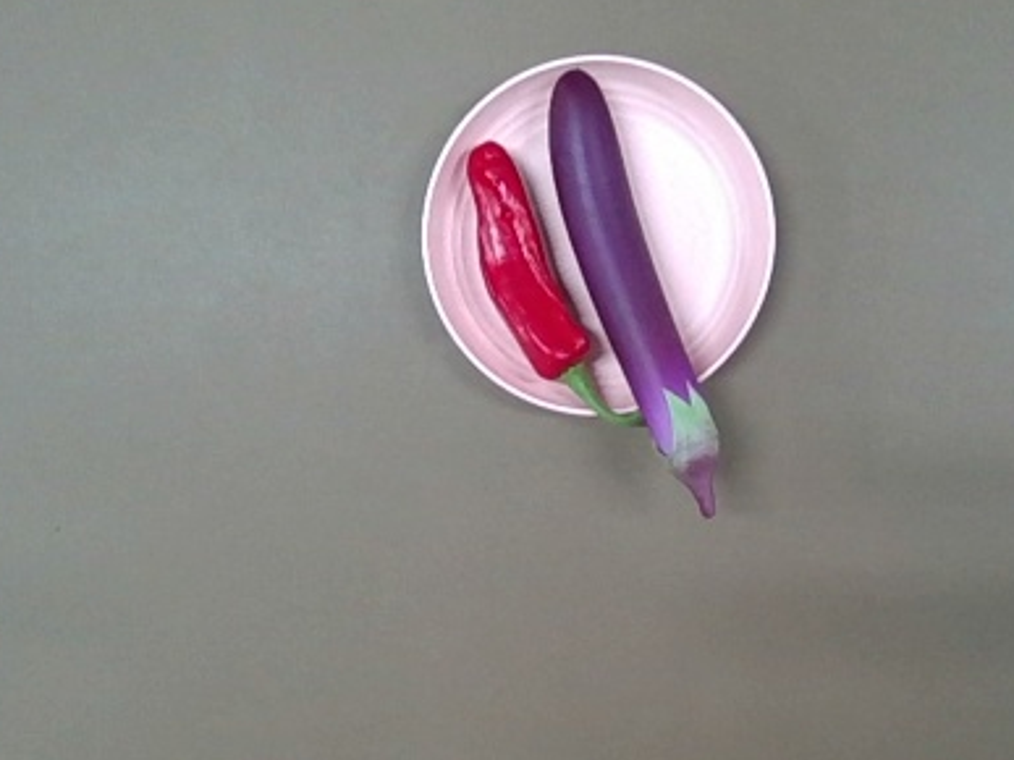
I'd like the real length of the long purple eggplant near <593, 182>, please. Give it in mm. around 248 mm
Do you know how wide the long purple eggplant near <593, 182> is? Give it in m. around 0.039 m
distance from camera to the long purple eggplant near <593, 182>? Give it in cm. around 54.7 cm
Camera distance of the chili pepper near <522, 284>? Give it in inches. around 22.2 in
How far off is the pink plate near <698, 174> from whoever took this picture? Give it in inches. around 22.9 in
